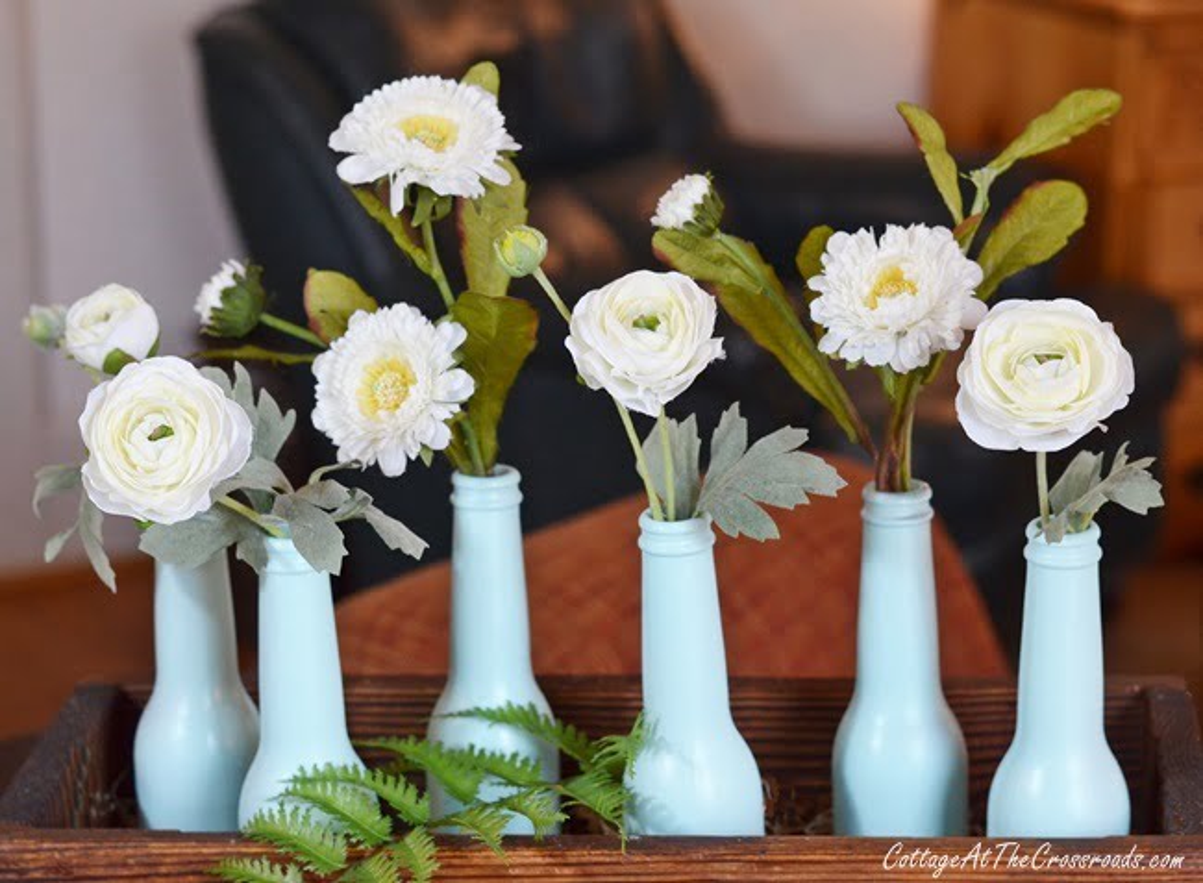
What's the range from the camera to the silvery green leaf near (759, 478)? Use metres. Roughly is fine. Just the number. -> 1.3
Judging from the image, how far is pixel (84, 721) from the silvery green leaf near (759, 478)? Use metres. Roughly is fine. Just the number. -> 0.4
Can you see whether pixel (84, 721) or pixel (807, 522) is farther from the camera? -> pixel (807, 522)
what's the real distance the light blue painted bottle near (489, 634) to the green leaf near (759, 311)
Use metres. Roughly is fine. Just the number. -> 0.2
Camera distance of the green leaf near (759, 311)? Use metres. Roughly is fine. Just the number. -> 1.3
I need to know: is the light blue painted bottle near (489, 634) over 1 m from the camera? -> yes
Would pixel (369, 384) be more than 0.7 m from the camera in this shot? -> yes
